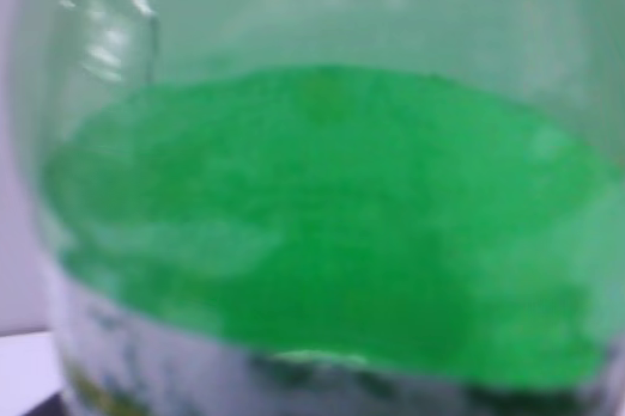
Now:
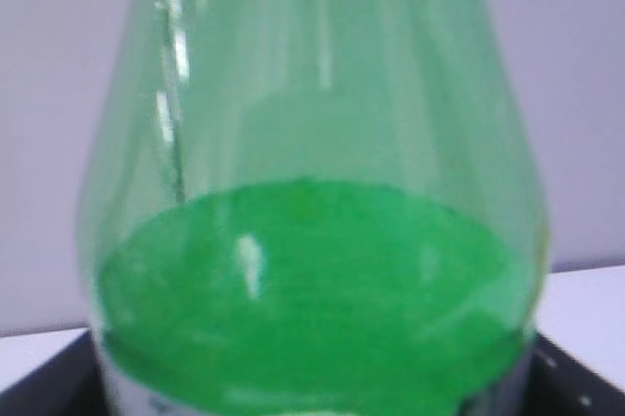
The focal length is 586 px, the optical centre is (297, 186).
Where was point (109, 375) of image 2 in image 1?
on the gripper
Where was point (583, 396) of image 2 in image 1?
on the gripper
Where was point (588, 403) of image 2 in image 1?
on the gripper
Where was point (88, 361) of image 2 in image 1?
on the gripper
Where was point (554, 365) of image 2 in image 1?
on the gripper
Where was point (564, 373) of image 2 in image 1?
on the gripper
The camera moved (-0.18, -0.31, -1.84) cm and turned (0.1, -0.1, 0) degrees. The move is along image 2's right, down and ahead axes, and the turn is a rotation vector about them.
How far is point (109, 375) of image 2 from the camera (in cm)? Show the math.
In image 1: it moves with the camera, so can't triangulate
Depth ≈ 9.4 cm
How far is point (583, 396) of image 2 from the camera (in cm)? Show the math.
In image 1: it moves with the camera, so can't triangulate
Depth ≈ 8.2 cm
